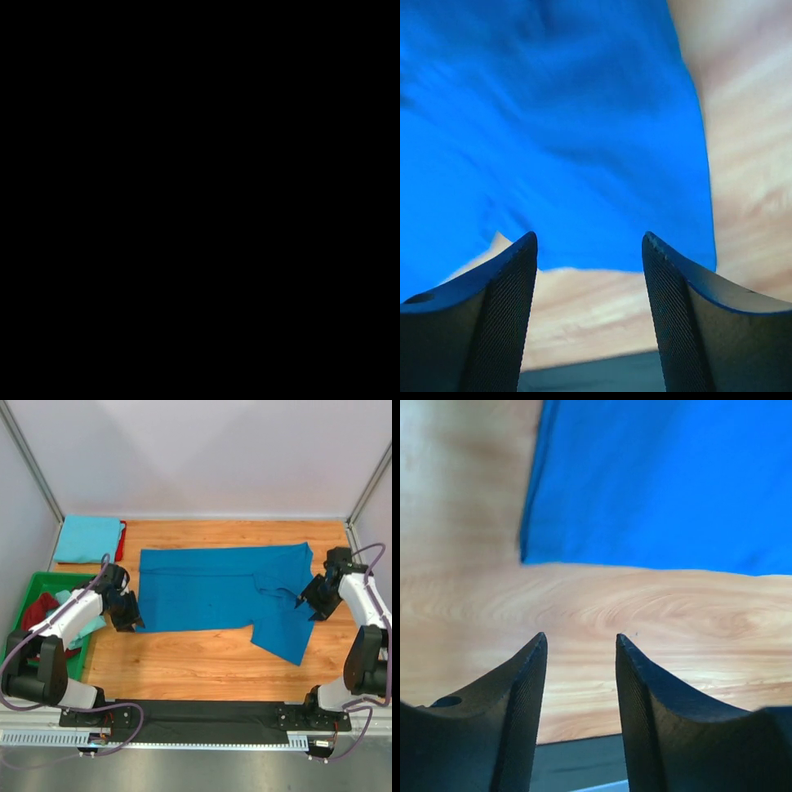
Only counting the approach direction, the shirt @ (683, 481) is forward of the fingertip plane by 7.9 cm.
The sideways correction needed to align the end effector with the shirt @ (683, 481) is 5.6 cm right.
